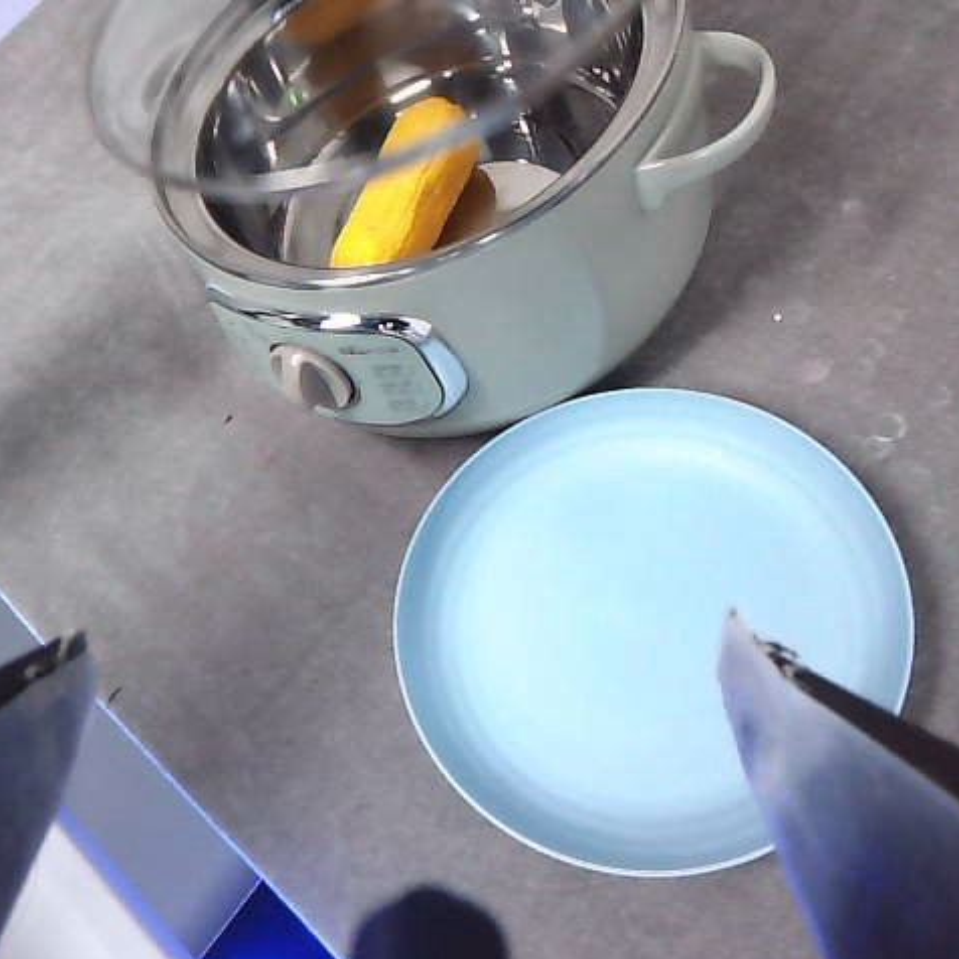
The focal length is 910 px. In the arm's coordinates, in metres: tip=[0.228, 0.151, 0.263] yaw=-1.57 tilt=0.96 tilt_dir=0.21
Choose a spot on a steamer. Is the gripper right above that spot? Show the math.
Steamer: at (561, 283)
Spot straight below the gripper: (595, 894)
Offset right in the image ≈ 0.017 m (measured in the arm's xy plane; from this camera angle, the point appears left of the landing spot)
Offset up in the image ≈ 0.205 m
Image right, in the arm's axes = (cos(yaw), sin(yaw)) = (cos(-1.57), sin(-1.57)) = (0.001, -1.000)
Image up, in the arm's axes = (-sin(yaw), cos(yaw)) = (1.000, 0.001)
Move = offset right × image right + offset up × image up = 0.017 × (0.001, -1.000) + 0.205 × (1.000, 0.001) = (0.205, -0.017) m
New position = tip + move = (0.228, 0.151) + (0.205, -0.017) = (0.433, 0.134) m
Distance to move = √(0.205² + (-0.017)²) = 0.206 m
Lined up (within 0.02 m)? 0.206 ≥ 0.02, so no
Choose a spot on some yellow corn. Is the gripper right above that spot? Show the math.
Yellow corn: at (403, 186)
Spot straight below the gripper: (595, 894)
Offset right in the image ≈ -0.051 m
Offset up in the image ≈ 0.291 m
Image right, in the arm's axes = (cos(yaw), sin(yaw)) = (cos(-1.57), sin(-1.57)) = (0.001, -1.000)
Image up, in the arm's axes = (-sin(yaw), cos(yaw)) = (1.000, 0.001)
Move = offset right × image right + offset up × image up = -0.051 × (0.001, -1.000) + 0.291 × (1.000, 0.001) = (0.291, 0.051) m
New position = tip + move = (0.228, 0.151) + (0.291, 0.051) = (0.519, 0.202) m
Distance to move = √(0.291² + 0.051²) = 0.295 m
Lined up (within 0.02 m)? 0.295 ≥ 0.02, so no
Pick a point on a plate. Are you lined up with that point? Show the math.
Plate: at (651, 627)
Spot straight below the gripper: (595, 894)
Offset right in the image ≈ 0.033 m
Offset up in the image ≈ 0.098 m
Image right, in the arm's axes = (cos(yaw), sin(yaw)) = (cos(-1.57), sin(-1.57)) = (0.001, -1.000)
Image up, in the arm's axes = (-sin(yaw), cos(yaw)) = (1.000, 0.001)
Move = offset right × image right + offset up × image up = 0.033 × (0.001, -1.000) + 0.098 × (1.000, 0.001) = (0.098, -0.033) m
New position = tip + move = (0.228, 0.151) + (0.098, -0.033) = (0.326, 0.118) m
Distance to move = √(0.098² + (-0.033)²) = 0.103 m
Lined up (within 0.02 m)? 0.103 ≥ 0.02, so no
